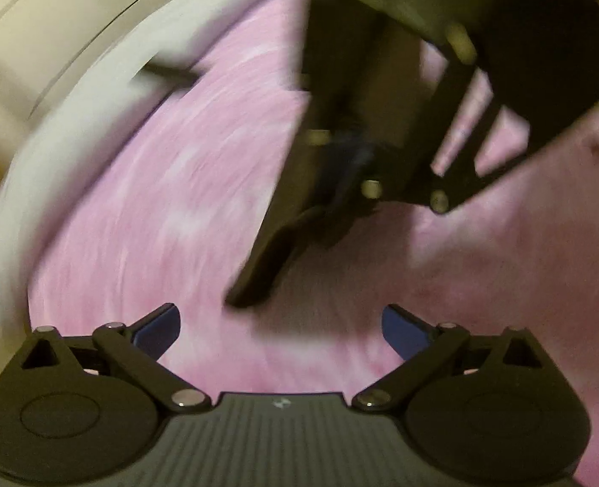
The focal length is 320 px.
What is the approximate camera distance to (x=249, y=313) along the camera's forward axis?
0.263 metres

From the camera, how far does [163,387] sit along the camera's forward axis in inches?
2.60

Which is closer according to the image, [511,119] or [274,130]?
[511,119]

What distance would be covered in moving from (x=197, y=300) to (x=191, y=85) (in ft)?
1.738

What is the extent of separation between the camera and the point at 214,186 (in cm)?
38.0

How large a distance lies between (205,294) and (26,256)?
52.6 cm

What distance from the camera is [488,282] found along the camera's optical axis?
0.596 ft

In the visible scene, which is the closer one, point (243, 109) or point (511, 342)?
point (511, 342)

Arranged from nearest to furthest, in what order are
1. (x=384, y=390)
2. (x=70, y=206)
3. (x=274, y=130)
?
(x=384, y=390) < (x=274, y=130) < (x=70, y=206)

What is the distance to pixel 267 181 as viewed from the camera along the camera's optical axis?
332 mm

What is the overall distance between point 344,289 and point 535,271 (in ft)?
0.457

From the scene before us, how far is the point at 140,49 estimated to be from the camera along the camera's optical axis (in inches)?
25.42

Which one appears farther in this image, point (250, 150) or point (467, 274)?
point (250, 150)

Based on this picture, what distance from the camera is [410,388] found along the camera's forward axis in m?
0.067

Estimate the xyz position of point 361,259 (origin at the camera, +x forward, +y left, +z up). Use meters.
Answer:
(0.237, -0.047, -0.012)

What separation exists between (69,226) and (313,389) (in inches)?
24.33

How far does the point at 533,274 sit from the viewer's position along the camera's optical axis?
16.7 cm

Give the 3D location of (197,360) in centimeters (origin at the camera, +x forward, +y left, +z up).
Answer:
(26.4, 9.2, -10.5)

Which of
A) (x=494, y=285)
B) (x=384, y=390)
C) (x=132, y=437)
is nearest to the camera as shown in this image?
(x=132, y=437)

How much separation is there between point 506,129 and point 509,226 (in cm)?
10.2

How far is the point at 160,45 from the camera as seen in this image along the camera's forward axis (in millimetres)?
636

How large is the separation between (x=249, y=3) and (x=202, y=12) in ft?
0.532

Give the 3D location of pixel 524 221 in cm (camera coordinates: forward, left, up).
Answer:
(18.5, -16.0, 1.5)
